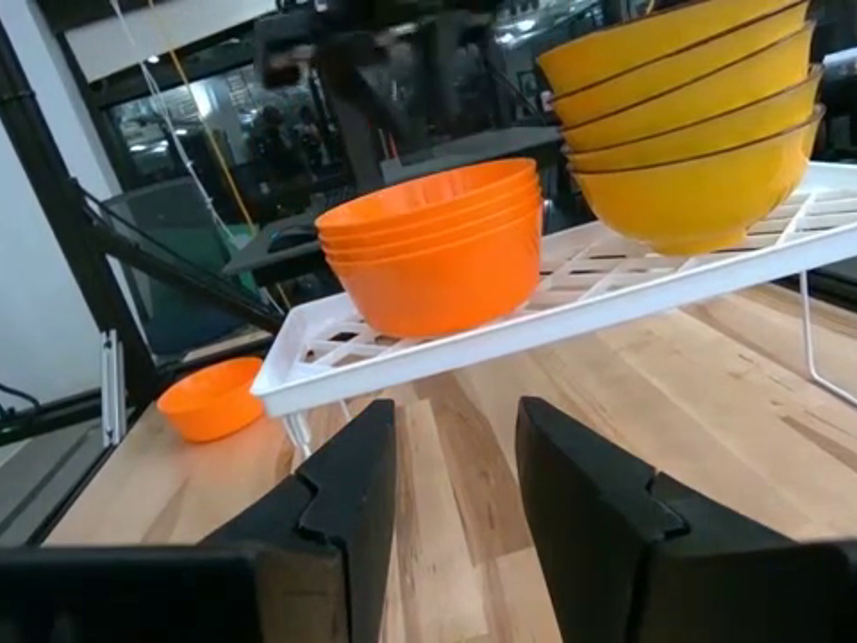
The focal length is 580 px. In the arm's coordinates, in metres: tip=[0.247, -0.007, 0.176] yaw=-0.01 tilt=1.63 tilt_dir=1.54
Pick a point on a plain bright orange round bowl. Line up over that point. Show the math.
Plain bright orange round bowl: at (434, 292)
Where the gripper would land: below the image
Offset right in the image ~ 0.000 m
Offset up in the image ~ 0.165 m
Image right, in the arm's axes = (cos(yaw), sin(yaw)) = (cos(-0.01), sin(-0.01)) = (1.000, -0.010)
Image up, in the arm's axes = (-sin(yaw), cos(yaw)) = (0.010, 1.000)
Move = offset right * image right + offset up * image up = 0.000 * (1.000, -0.010) + 0.165 * (0.010, 1.000) = (0.002, 0.165) m
Target = tip + move = (0.247, -0.007) + (0.002, 0.165) = (0.249, 0.158) m
Length of the move = sqrt(0.002**2 + 0.165**2) = 0.165 m
Lined up already (within 0.02 m)? 0.165 >= 0.02, so no
